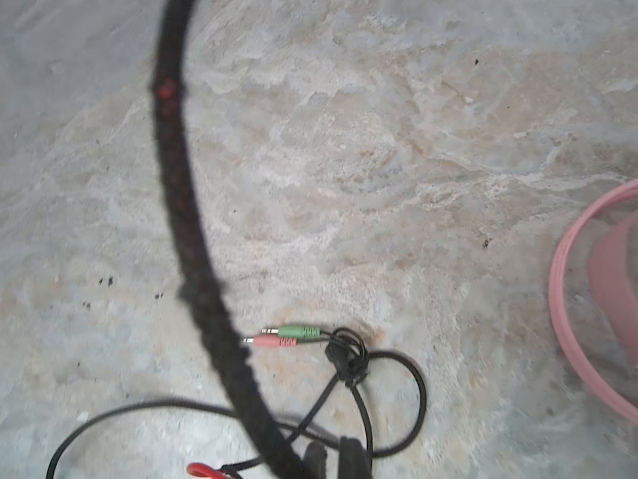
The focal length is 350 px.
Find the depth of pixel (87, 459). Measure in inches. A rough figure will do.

11 in

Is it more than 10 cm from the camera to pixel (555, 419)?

yes

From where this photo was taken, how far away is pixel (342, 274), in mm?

289 mm

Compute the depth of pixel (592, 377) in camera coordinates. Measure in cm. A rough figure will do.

22 cm

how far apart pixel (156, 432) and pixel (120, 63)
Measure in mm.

339 mm

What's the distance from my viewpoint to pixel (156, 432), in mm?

270 mm

